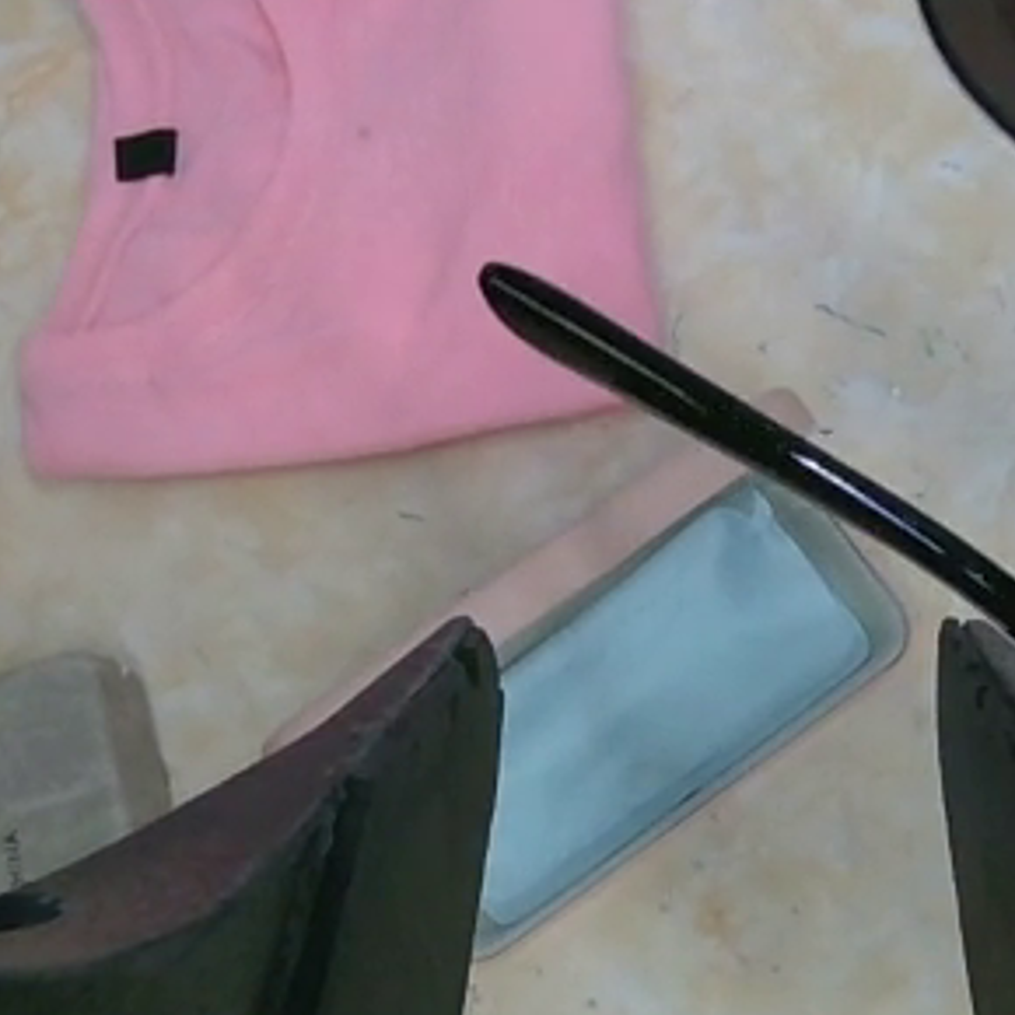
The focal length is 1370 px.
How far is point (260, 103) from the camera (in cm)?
45.2
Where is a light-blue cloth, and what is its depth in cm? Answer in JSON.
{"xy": [719, 638], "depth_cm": 40.3}
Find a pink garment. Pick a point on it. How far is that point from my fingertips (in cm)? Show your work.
Where the fingertips would meet: at (719, 657), depth: about 14.9 cm
Pink garment: at (369, 8), depth: about 46.1 cm
Ahead = object depth - fingertip depth = 46.1 - 14.9 = 31.2 cm
Right of the fingertips: about -11.7 cm
Down from the fingertips: about -17.9 cm
Total distance = sqrt(ahead^2 + right^2 + down^2) = sqrt(31.2^2 + (-11.7)^2 + (-17.9)^2) = 37.8 cm
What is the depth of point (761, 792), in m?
0.399
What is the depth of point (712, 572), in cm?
40.0
